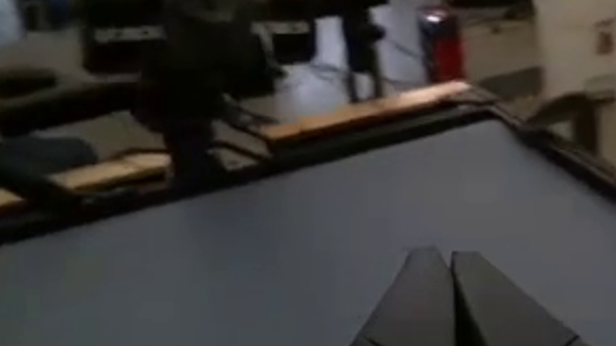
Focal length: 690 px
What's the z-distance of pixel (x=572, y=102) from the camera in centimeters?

74.7 cm

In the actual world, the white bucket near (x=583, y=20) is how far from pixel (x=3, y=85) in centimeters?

244.8 cm

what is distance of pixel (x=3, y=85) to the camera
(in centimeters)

111.7 cm

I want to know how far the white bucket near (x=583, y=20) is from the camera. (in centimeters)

284.1 cm

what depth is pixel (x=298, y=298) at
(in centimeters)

56.4 cm

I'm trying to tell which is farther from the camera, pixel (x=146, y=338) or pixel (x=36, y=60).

pixel (x=36, y=60)

